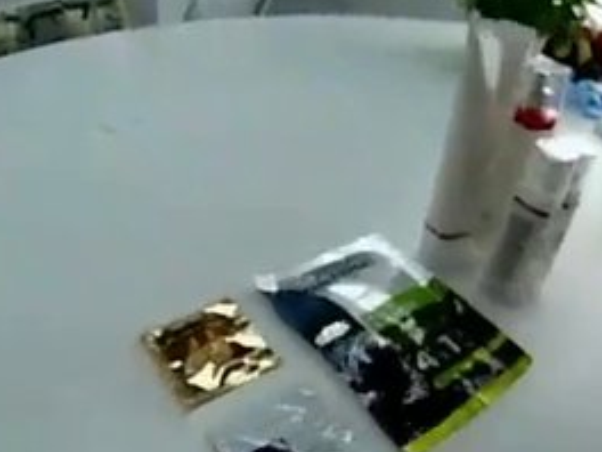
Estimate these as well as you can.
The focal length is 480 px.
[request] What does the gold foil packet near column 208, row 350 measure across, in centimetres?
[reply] 6.1cm.
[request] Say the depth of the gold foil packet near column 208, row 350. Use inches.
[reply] 11.0in.
